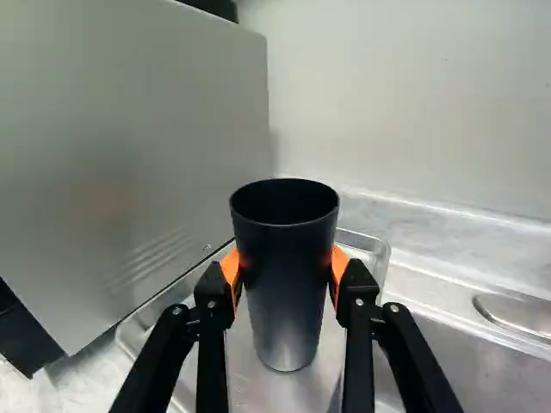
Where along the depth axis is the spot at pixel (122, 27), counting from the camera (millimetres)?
The camera is 158 mm from the spot at pixel (122, 27).
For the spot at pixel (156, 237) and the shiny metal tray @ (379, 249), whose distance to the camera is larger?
The shiny metal tray @ (379, 249), by depth.
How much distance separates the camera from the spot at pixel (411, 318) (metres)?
Looks like 0.113 m.
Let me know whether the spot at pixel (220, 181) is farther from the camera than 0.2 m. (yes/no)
yes
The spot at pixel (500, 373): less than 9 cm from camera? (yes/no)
no
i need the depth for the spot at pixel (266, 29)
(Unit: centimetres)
36.1 cm from the camera.
